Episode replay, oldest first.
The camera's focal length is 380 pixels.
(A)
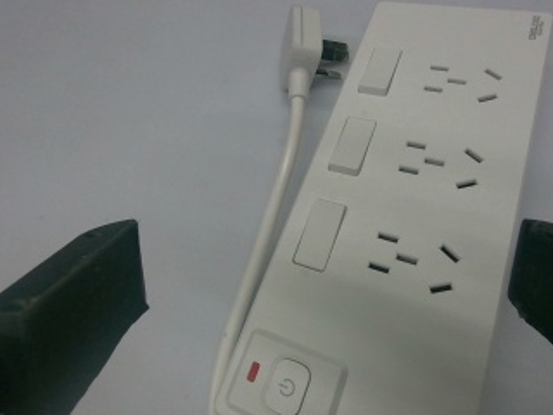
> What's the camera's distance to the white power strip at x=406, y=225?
The white power strip at x=406, y=225 sits about 146 mm away.
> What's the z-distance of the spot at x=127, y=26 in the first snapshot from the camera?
291 mm.
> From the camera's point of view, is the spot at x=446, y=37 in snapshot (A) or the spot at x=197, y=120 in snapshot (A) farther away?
The spot at x=197, y=120 in snapshot (A), by depth.
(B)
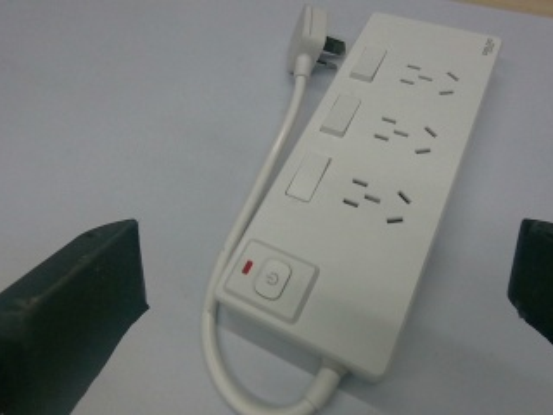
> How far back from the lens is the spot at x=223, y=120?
I'd say 259 mm.
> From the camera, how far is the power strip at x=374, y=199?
The power strip at x=374, y=199 sits about 187 mm away.
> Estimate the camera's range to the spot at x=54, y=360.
It's 63 mm away.
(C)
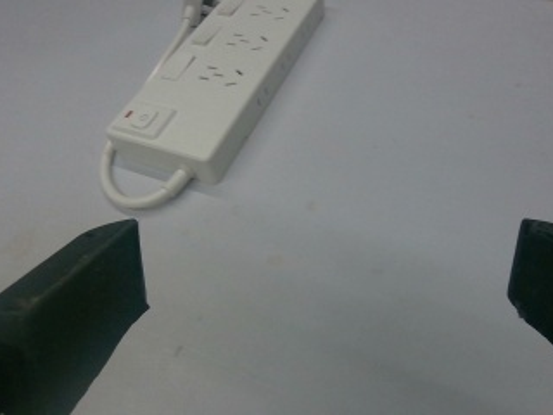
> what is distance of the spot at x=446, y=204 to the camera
Around 223 mm.
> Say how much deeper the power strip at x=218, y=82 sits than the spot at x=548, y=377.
109 mm.
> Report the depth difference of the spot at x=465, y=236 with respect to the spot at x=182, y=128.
Just about -42 mm.
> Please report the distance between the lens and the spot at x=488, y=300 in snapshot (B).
About 180 mm.
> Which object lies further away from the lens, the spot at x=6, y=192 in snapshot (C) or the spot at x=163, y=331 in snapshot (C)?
The spot at x=6, y=192 in snapshot (C) is further away.
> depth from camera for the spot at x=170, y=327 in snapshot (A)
About 181 mm from the camera.
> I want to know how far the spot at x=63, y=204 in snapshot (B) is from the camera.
I'd say 247 mm.
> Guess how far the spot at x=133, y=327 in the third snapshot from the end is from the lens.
Roughly 185 mm.
